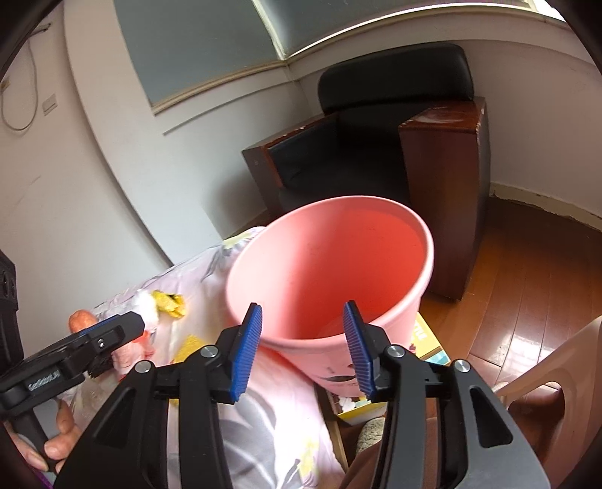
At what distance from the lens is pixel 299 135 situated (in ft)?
2.95

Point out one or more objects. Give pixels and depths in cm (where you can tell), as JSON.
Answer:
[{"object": "beige plastic chair", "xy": [556, 361]}, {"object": "pink bucket", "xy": [327, 263], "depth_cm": 36.6}, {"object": "yellow box", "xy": [424, 338], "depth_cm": 33.3}]

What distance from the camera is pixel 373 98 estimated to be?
0.87 meters

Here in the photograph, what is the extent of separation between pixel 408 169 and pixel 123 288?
1.31 m

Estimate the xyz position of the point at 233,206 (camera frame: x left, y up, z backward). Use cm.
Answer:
(42.0, 25.5, -136.1)

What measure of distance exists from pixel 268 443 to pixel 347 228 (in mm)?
281

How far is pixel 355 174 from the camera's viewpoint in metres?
0.79

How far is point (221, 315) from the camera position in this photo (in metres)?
0.26

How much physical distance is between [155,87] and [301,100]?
1002 mm

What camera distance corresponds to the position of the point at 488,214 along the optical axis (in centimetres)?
82.7

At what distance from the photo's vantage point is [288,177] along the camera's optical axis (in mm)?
922

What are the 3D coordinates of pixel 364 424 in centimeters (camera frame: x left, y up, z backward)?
(-15.4, -43.9, -43.9)

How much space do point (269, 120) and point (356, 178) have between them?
908 millimetres

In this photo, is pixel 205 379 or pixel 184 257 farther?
pixel 184 257

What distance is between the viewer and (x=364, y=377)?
75mm

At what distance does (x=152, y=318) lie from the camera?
11.05 inches

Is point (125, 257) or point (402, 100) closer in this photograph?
point (402, 100)

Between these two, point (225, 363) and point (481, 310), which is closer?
point (225, 363)
